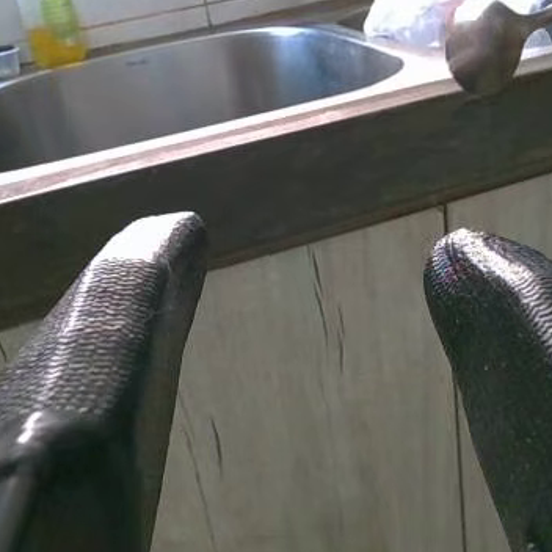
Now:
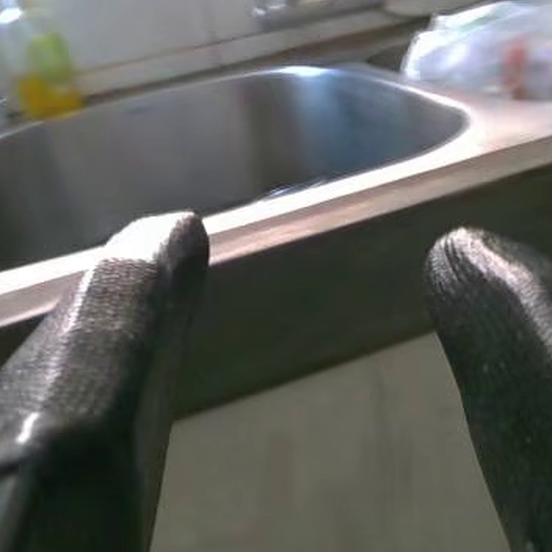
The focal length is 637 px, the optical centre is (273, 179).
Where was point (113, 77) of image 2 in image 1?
[115, 32]
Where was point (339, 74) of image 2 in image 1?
[312, 33]
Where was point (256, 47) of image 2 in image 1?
[242, 9]
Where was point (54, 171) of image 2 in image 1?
[61, 114]
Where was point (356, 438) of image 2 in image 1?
[300, 310]
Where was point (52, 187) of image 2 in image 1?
[60, 127]
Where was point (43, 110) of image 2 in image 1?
[52, 59]
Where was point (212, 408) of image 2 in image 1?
hidden
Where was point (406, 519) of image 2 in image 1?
[342, 382]
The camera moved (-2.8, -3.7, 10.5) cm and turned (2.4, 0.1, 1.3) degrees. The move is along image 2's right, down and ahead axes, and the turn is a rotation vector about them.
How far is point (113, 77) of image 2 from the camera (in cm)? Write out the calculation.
In image 1: (115, 32)
Lens distortion: small
Without the rotation = (115, 32) rotated by (-2.4, -0.1, -1.3) degrees = (112, 63)
Parallax in y = 63 - 77 = -14 px
Pixels from centre = 63 - 179 = -116 px
Depth = (focal length × move down - pixels from centre × move ahead) / parallax = (637 × (-3.7) - (-116) × 10.5) / (-14) = (-2356.9 - (-1218)) / (-14) = -1138.9 / (-14) = 81.4 cm
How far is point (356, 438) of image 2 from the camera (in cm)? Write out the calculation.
In image 1: (300, 310)
Lens distortion: small
Without the rotation = (300, 310) rotated by (-2.4, -0.1, -1.3) degrees = (302, 337)
Parallax in y = 337 - 438 = -101 px
Pixels from centre = 337 - 179 = 158 px
Depth = (focal length × move down - pixels from centre × move ahead) / parallax = (637 × (-3.7) - 158 × 10.5) / (-101) = (-2356.9 - 1659) / (-101) = -4015.9 / (-101) = 39.8 cm
